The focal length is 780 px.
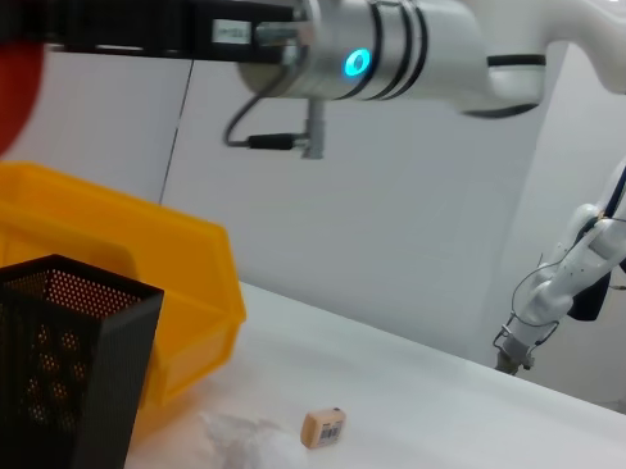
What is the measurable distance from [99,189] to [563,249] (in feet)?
5.62

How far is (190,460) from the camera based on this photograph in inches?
19.00

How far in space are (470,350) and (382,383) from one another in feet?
0.69

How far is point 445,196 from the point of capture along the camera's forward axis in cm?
86.2

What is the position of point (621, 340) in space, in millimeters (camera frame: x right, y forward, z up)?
(935, 2442, -322)

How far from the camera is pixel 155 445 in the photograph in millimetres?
490

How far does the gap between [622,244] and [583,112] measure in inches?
26.80

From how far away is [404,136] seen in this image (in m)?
0.86

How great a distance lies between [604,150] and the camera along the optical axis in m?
2.44

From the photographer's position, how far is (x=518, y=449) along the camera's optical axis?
0.64m

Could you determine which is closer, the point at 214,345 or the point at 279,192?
the point at 214,345

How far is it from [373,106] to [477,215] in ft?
0.54

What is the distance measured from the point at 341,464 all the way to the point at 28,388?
9.24 inches

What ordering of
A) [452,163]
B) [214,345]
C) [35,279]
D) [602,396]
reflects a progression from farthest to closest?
[602,396]
[452,163]
[214,345]
[35,279]

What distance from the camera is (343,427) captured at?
560mm

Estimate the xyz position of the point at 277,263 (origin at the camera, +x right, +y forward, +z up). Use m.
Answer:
(-0.041, 0.913, -0.034)

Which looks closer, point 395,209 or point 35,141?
point 35,141

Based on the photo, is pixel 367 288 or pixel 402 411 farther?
pixel 367 288

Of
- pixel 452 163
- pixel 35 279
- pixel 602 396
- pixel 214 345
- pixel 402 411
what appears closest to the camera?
pixel 35 279

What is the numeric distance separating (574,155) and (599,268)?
64.5 cm

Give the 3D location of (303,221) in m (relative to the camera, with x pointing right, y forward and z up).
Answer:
(-0.011, 0.900, 0.016)

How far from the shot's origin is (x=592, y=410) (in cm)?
79.2

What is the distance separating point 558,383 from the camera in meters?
2.51
